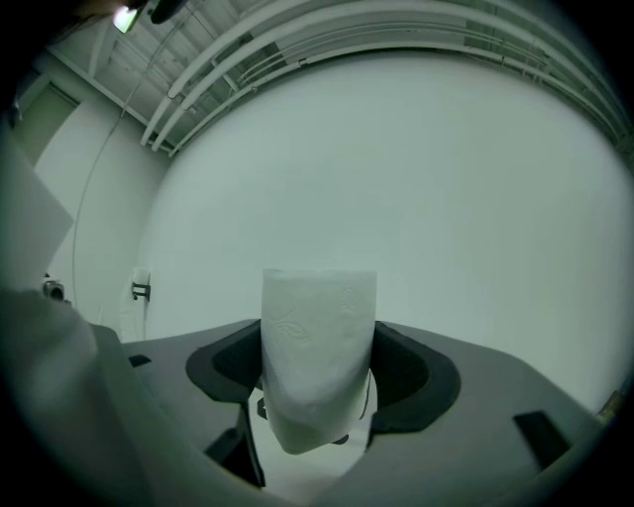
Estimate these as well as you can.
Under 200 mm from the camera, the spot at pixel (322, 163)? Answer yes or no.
no

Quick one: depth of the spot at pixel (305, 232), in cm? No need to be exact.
29 cm

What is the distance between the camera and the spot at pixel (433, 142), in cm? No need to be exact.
24 cm

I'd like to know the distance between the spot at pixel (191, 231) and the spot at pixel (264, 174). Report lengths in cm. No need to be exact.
38 cm

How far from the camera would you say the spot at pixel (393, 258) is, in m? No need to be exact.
0.22 m

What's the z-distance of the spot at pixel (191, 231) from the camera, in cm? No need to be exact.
48 cm

